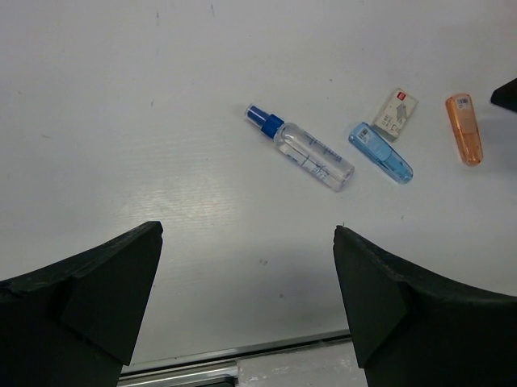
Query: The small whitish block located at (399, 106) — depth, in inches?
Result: ~13.9 in
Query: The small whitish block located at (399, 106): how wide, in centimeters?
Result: ~3.0 cm
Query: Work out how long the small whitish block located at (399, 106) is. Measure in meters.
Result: ~0.056 m
